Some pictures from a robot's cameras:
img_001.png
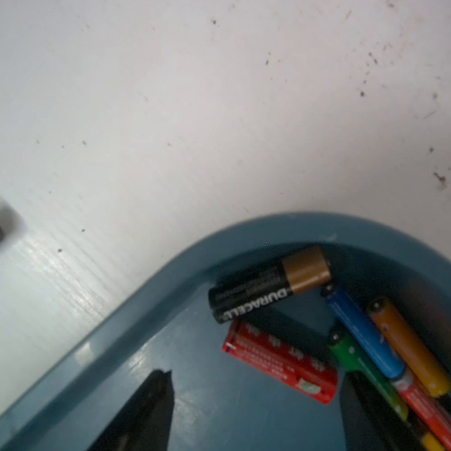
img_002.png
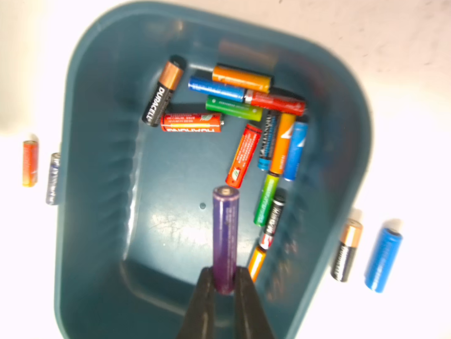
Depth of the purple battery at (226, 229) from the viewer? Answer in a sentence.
Along the camera's viewing axis, the purple battery at (226, 229) is 8.4 cm out.
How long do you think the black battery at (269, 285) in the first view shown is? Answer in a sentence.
The object referred to as the black battery at (269, 285) in the first view shown is roughly 4.9 cm long.
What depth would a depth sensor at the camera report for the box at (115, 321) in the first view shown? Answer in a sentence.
Along the camera's viewing axis, the box at (115, 321) in the first view shown is 6.5 cm out.
